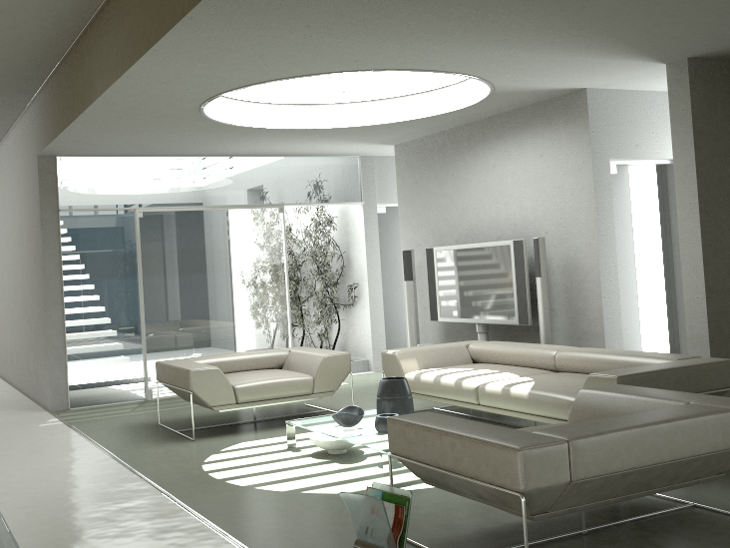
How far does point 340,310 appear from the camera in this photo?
1173 cm

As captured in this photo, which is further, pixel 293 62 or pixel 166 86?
pixel 166 86

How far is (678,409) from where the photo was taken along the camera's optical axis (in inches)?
161

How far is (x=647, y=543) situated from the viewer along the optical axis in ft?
13.4

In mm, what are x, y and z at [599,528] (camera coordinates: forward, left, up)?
(4325, -1110, -1205)

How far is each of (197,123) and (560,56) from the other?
3314 mm

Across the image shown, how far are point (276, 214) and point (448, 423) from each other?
6.66 metres

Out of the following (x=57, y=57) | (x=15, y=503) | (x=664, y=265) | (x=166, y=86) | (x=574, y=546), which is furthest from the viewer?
(x=664, y=265)

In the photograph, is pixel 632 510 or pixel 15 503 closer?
pixel 632 510

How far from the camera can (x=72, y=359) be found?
9269 millimetres

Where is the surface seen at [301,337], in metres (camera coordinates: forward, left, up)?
(12.85, 0.92, -0.92)

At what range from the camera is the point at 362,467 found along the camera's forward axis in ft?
19.2

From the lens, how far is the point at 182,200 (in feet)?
32.5

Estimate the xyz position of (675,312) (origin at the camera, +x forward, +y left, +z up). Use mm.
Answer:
(8208, -2801, -347)

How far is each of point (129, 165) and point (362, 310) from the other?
3454 mm

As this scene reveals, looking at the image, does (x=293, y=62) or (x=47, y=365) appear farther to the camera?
(x=47, y=365)

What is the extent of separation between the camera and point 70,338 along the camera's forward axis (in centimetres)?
926

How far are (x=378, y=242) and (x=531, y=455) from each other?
25.4ft

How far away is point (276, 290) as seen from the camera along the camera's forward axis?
10391mm

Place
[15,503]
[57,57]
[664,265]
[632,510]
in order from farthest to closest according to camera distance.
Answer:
1. [664,265]
2. [57,57]
3. [15,503]
4. [632,510]

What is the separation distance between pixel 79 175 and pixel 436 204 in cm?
387

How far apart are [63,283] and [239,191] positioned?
2.28 m

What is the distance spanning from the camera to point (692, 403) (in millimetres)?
4295
